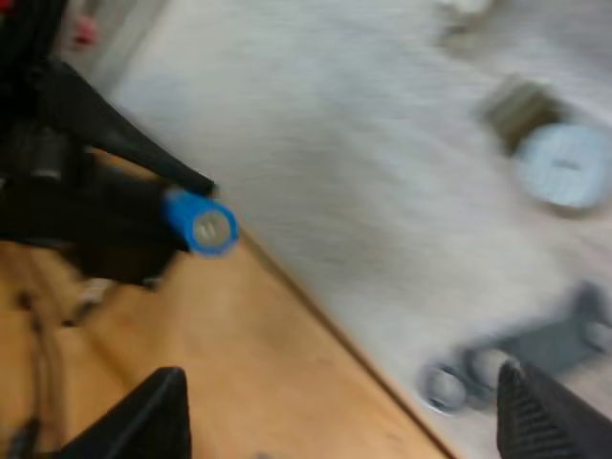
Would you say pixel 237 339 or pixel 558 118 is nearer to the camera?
pixel 558 118

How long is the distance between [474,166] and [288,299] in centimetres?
17.0

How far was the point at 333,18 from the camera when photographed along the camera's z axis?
0.485 m

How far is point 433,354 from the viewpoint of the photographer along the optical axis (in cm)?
38.2

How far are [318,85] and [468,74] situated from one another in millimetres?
124

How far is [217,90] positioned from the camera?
540mm

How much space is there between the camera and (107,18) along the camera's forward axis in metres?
0.634

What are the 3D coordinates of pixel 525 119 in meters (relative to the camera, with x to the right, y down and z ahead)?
(0.127, -0.072, 0.351)

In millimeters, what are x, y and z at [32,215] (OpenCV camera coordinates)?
(-107, -9, 224)

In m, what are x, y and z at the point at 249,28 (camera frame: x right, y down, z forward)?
(-0.058, -0.192, 0.533)

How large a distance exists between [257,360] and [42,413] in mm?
262

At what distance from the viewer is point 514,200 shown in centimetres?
37.8

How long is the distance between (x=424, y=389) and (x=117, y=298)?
31.1 centimetres

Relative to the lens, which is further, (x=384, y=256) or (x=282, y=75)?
(x=282, y=75)

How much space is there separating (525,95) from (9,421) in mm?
574

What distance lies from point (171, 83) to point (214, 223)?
0.398m

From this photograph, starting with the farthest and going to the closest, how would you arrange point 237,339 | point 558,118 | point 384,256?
point 237,339, point 384,256, point 558,118

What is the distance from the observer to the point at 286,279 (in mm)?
457

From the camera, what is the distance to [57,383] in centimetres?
57.0

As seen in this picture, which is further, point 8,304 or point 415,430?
point 8,304

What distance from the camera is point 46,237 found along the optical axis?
231 millimetres

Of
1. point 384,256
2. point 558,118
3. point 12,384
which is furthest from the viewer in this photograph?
point 12,384

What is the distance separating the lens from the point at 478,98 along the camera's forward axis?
405mm
